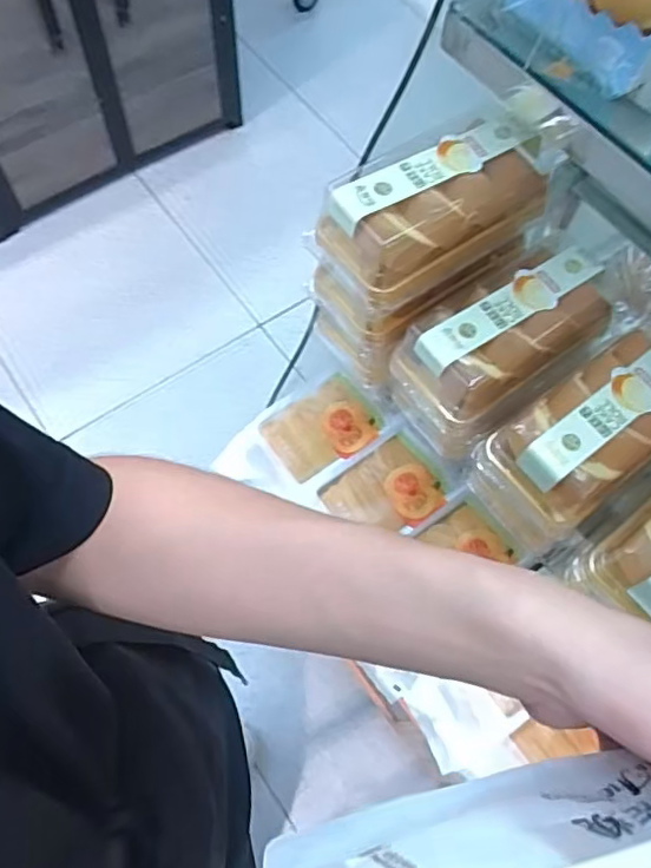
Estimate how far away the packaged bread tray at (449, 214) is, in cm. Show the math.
Edge pixels: (327, 262), (550, 142)
True span ≈ 22.2 cm
Apparent span = sqrt((550 - 327)^2 + (262 - 142)^2) = 253 px
Focal length ≈ 670 px
Distance from the camera = focal length * true span / apparent span = 670 * 22.2 / 253 = 58.8 cm
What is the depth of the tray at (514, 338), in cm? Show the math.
Edge pixels: (409, 398), (600, 265)
True span ≈ 21.4 cm
Apparent span = sqrt((600 - 409)^2 + (398 - 265)^2) = 233 px
Distance from the camera = focal length * true span / apparent span = 670 * 21.4 / 233 = 61.5 cm
